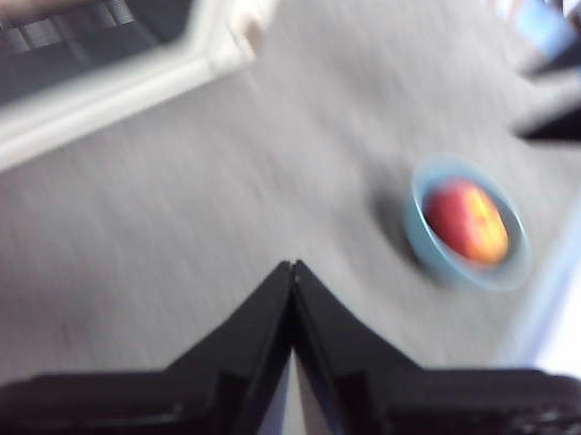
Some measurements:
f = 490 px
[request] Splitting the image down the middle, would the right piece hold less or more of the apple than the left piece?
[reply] More
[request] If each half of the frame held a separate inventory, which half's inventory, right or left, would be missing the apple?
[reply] Left
